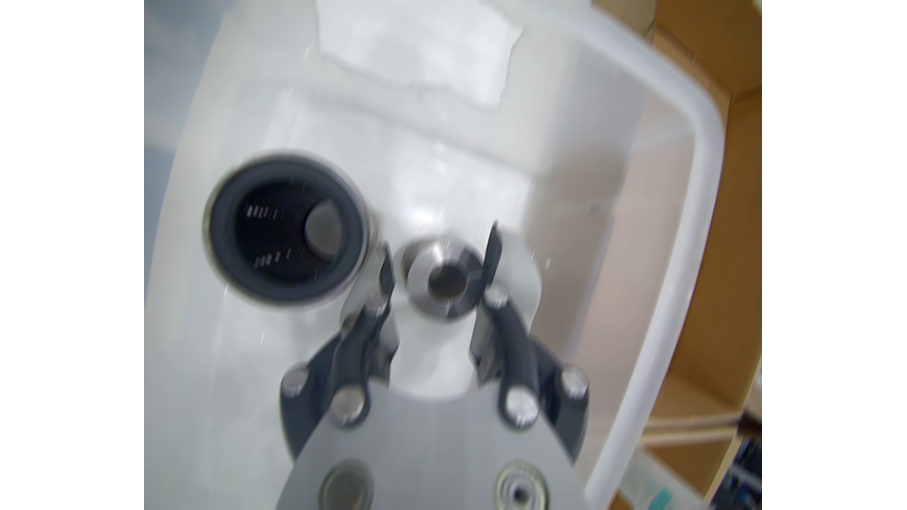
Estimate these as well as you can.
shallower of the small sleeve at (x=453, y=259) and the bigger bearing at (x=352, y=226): The bigger bearing.
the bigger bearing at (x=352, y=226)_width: 2.0 inches.
